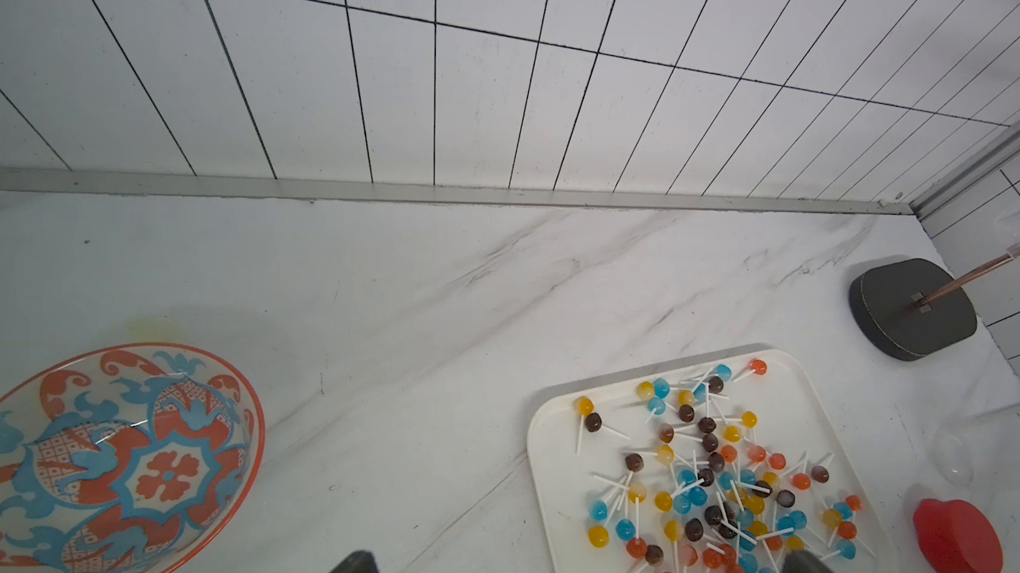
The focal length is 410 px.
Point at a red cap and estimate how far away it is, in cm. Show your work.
Location: (959, 544)
Opposite edges: (919, 547), (994, 531)
Apparent size = √((994 - 919)² + (547 - 531)²) = 77 px
Actual size ≈ 7.2 cm
Depth = focal length × actual size / apparent size = 410 × 7.2 / 77 = 38.3 cm
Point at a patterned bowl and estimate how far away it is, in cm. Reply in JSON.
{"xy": [113, 458], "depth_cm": 22.9}
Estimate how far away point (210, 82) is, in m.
0.288
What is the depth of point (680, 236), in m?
0.470
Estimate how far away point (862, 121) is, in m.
0.488
